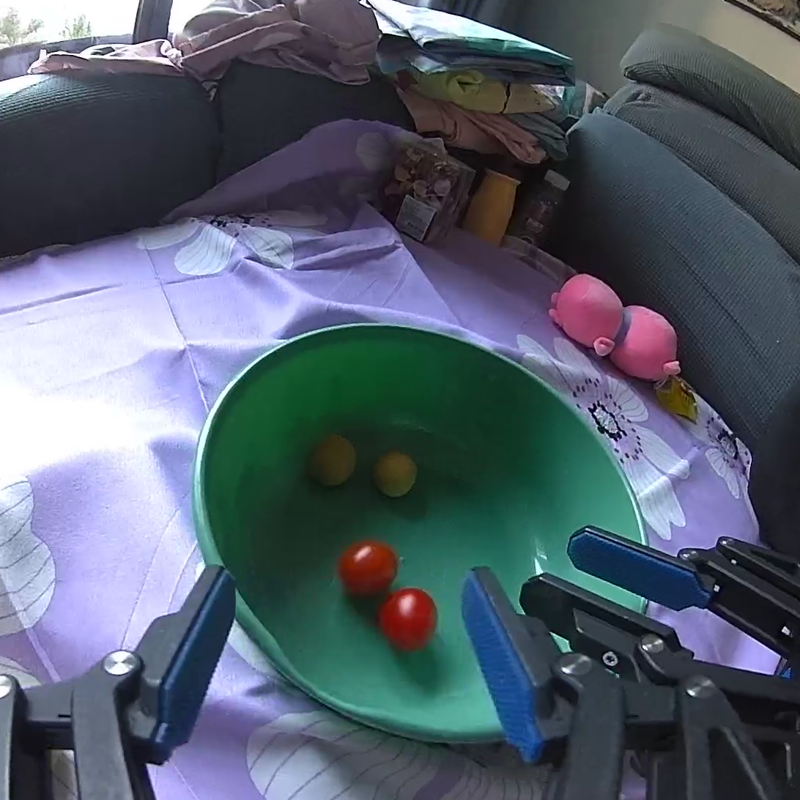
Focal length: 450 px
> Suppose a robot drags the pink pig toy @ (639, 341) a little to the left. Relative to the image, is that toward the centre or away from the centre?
toward the centre
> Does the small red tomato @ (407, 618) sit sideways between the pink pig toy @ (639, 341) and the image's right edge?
no
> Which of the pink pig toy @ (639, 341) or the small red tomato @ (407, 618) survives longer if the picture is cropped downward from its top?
the small red tomato
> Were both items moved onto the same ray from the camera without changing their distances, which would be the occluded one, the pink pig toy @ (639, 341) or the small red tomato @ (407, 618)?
the pink pig toy
